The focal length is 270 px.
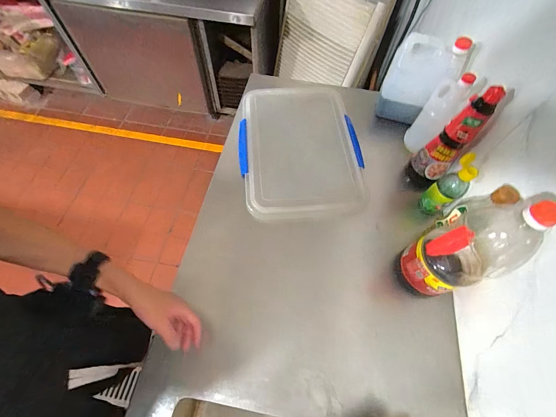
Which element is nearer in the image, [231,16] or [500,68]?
[500,68]

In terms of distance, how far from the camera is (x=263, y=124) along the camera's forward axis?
822 mm

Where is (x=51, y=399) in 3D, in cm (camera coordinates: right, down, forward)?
(-33.4, 28.1, 39.5)

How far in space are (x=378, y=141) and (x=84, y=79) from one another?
2.015 meters

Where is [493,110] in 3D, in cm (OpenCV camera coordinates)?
(42.7, -19.6, 53.3)

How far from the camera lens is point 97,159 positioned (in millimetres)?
1902

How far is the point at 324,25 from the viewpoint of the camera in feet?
4.900

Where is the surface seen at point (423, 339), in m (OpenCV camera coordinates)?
(0.297, 0.268, 0.547)

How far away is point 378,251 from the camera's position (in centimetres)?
65.7

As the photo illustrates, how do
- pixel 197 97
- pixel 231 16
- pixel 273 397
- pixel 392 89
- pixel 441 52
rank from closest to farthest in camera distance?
pixel 273 397 → pixel 441 52 → pixel 392 89 → pixel 231 16 → pixel 197 97

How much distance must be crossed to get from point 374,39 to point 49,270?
1.558 metres

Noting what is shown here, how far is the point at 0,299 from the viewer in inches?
14.61

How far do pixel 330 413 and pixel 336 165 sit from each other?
0.560m

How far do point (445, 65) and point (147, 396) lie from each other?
0.979 meters

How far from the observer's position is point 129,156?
1.940 meters

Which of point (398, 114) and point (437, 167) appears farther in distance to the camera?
point (398, 114)

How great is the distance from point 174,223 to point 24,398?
48.38 inches

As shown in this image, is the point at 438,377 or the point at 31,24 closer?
the point at 438,377

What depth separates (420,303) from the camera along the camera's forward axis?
59.0cm

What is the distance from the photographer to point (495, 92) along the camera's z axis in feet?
1.680

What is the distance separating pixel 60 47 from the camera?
5.638ft

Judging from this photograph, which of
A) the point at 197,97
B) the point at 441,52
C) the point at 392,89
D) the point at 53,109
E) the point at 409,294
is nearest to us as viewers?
the point at 409,294

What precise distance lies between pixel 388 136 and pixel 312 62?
3.901 ft
